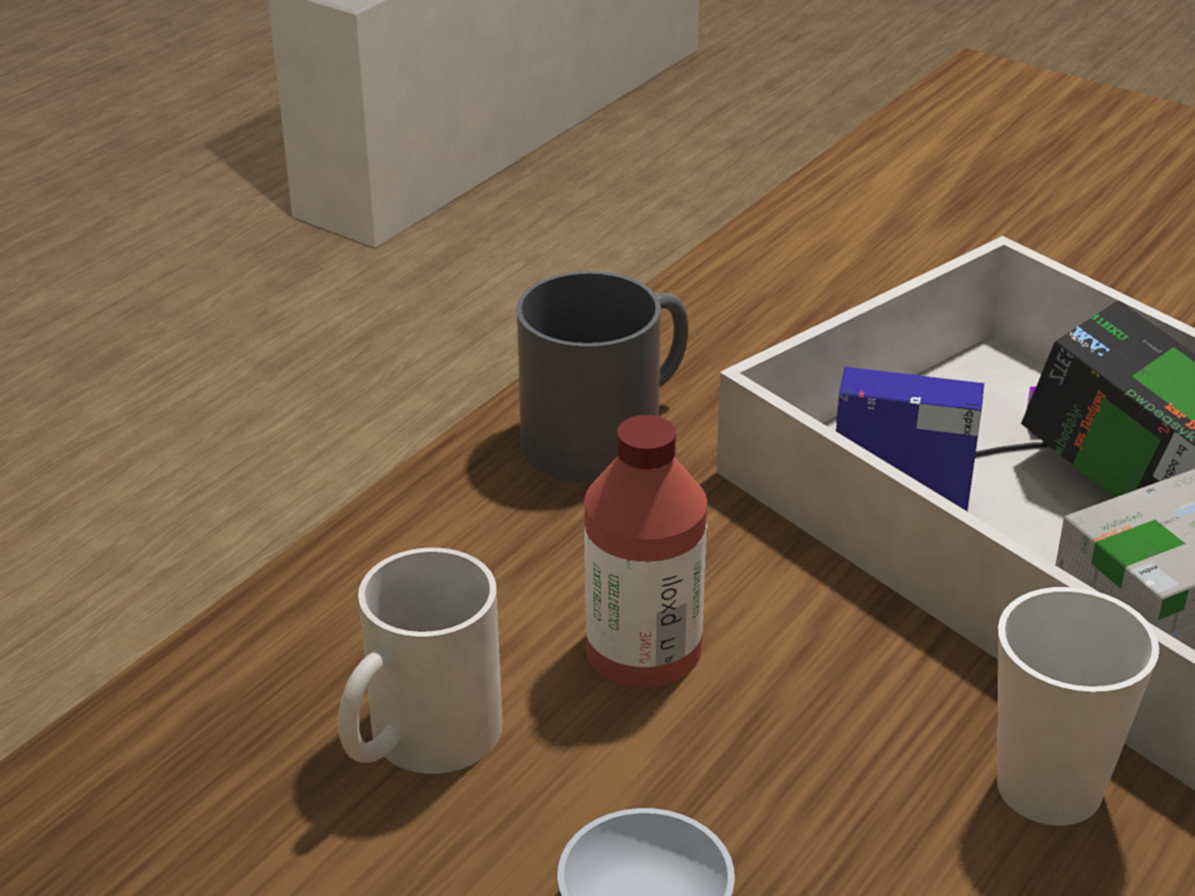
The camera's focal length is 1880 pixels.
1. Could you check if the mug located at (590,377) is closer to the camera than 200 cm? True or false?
true
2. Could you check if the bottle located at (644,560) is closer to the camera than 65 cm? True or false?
false
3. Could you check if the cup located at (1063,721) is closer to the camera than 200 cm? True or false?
true
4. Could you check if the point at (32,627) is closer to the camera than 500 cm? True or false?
true
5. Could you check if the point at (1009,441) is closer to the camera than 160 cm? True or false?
true
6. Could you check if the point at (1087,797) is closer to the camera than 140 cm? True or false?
true
